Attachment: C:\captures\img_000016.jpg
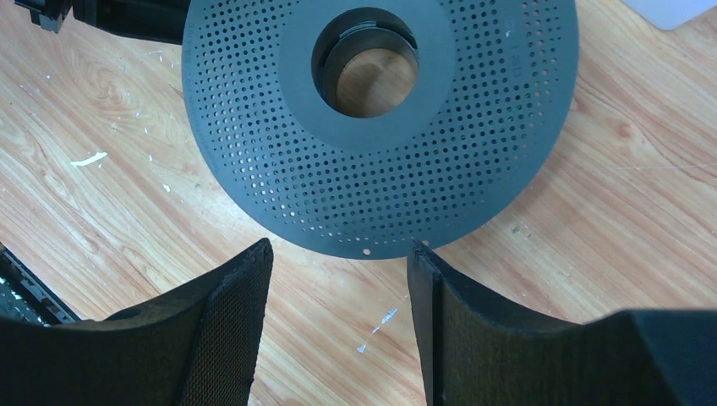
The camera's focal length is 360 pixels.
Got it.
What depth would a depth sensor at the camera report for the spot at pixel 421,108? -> Around 0.18 meters
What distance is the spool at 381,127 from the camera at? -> Around 0.18 meters
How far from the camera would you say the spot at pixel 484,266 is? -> Around 0.24 meters
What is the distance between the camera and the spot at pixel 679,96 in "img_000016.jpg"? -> Around 0.22 meters
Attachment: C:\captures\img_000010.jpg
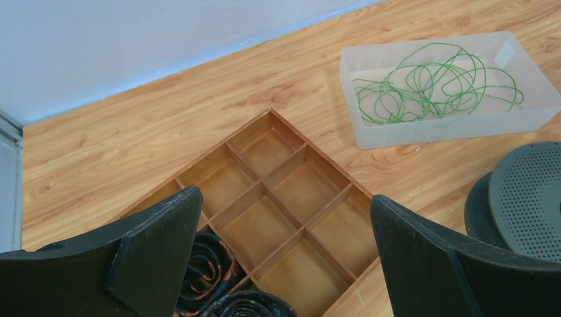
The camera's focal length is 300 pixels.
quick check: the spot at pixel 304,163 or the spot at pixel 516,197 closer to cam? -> The spot at pixel 516,197
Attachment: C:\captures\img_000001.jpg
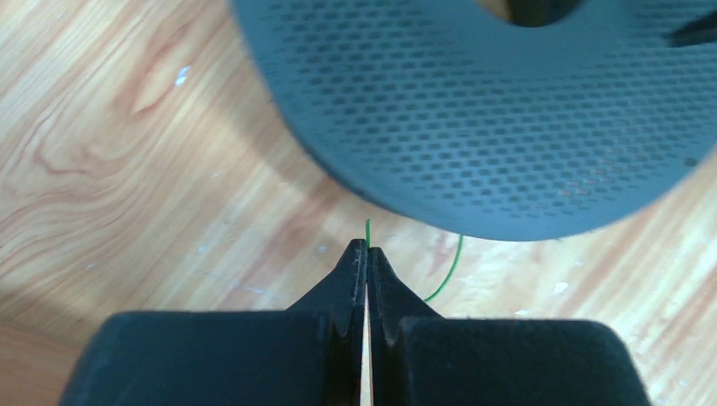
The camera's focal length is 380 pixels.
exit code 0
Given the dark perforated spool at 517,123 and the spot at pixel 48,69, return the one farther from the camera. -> The spot at pixel 48,69
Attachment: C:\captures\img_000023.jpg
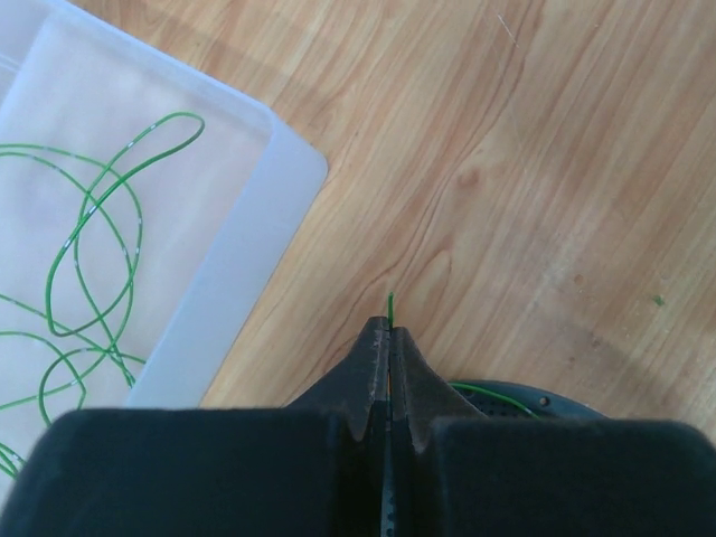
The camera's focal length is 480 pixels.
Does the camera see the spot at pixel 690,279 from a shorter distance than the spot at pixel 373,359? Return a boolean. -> False
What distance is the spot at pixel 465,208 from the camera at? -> Around 0.20 meters
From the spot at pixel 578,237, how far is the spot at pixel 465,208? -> Around 0.05 meters
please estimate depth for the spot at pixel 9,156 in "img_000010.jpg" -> Around 0.51 meters
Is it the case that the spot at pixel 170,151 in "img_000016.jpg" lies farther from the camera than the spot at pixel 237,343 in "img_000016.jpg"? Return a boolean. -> True
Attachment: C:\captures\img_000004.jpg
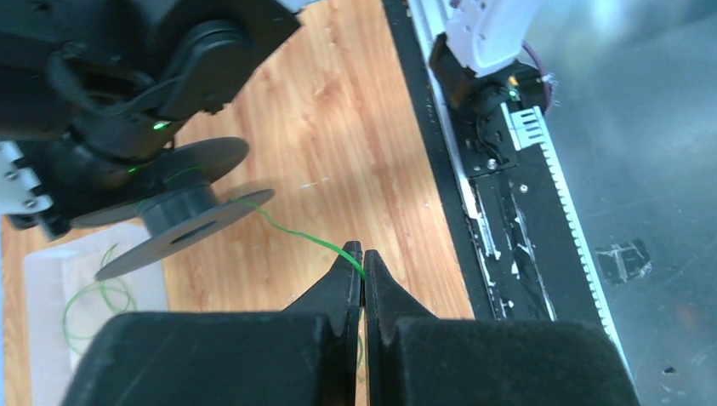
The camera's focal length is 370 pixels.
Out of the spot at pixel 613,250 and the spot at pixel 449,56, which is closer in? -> The spot at pixel 449,56
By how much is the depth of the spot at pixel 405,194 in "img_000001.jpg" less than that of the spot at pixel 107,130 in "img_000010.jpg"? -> 0.39 meters
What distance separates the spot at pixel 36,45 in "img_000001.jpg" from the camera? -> Around 0.17 meters
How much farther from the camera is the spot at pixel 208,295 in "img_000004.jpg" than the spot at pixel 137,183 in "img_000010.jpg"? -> 0.07 meters
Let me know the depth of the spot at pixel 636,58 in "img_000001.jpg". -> Around 0.13 meters
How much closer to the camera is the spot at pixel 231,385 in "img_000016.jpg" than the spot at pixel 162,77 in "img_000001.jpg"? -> 0.08 meters
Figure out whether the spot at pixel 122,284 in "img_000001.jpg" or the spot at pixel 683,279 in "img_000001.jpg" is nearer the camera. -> The spot at pixel 122,284 in "img_000001.jpg"
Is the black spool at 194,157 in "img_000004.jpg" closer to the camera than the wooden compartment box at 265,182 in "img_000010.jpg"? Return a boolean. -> True
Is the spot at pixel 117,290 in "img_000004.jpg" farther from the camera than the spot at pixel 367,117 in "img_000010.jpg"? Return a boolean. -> True
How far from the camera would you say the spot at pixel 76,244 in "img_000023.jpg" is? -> Around 0.24 meters
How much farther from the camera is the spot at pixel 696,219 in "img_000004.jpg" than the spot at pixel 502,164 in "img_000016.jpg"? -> 0.26 meters
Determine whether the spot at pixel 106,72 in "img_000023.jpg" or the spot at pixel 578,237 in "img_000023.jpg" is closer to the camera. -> The spot at pixel 578,237 in "img_000023.jpg"
